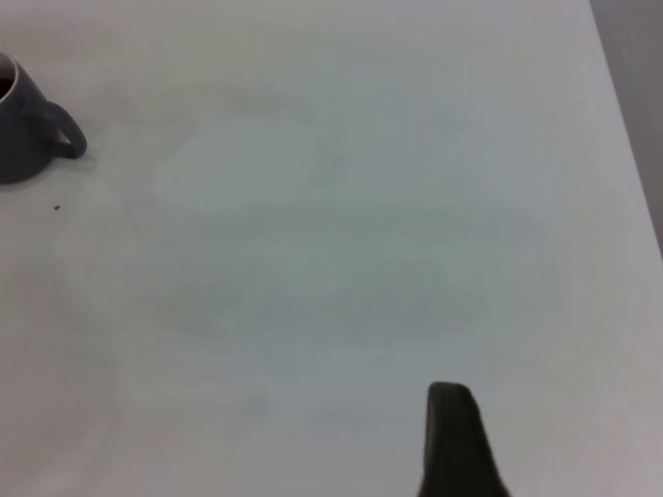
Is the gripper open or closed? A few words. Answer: Can't tell from this view
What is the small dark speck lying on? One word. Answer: Table
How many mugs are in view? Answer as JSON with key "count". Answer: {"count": 1}
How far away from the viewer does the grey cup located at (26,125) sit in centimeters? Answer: approx. 53.6cm
